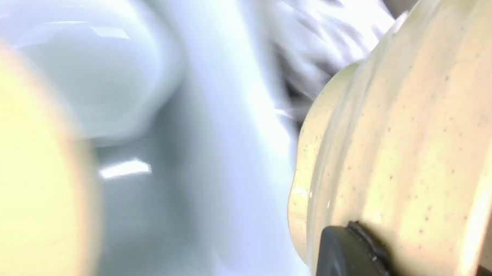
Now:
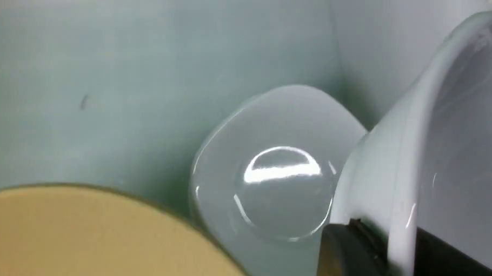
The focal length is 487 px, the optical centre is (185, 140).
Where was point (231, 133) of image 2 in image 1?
[10, 7]
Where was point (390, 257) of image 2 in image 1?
on the gripper
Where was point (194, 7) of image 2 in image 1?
out of view
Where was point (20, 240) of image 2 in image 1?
out of view
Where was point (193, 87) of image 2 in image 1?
out of view
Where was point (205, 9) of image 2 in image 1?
out of view
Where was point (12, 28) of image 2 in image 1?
out of view
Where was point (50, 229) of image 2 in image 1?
out of view
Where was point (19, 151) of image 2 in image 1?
out of view
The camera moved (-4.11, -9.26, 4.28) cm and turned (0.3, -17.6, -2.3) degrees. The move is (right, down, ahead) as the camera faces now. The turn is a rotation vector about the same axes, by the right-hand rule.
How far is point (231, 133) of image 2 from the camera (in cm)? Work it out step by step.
In image 1: (10, 7)
Lens distortion: small
With the camera's turn undone = (10, 7) rotated by (-0.3, 17.6, 2.3) degrees = (172, 14)
Disparity in y = 14 - 133 = -119 px
Pixels from centre = 14 - 140 = -126 px
Depth = (focal length * move down - pixels from centre * move ahead) / disparity = (487 * (-9.26) - (-126) * 4.28) / (-119) = (-4509.62 - (-539.28)) / (-119) = -3970.34 / (-119) = 33.4 cm
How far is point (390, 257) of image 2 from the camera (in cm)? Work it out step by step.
In image 1: it moves with the camera, so can't triangulate
Depth ≈ 10.3 cm
